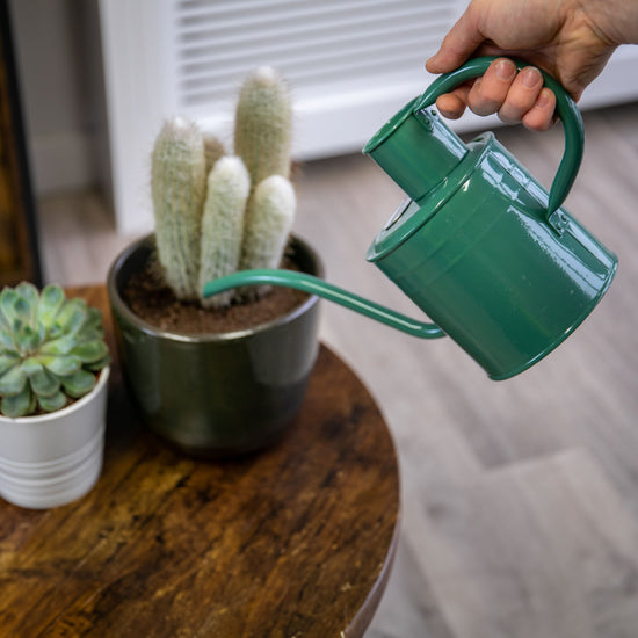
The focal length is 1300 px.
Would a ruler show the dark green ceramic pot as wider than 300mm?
No.
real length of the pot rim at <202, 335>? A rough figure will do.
Approximately 159mm.
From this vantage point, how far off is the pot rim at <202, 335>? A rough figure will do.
Approximately 967mm.
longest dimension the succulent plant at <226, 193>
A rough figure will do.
Approximately 189mm.
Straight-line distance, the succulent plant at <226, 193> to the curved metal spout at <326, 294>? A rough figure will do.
Approximately 117mm.
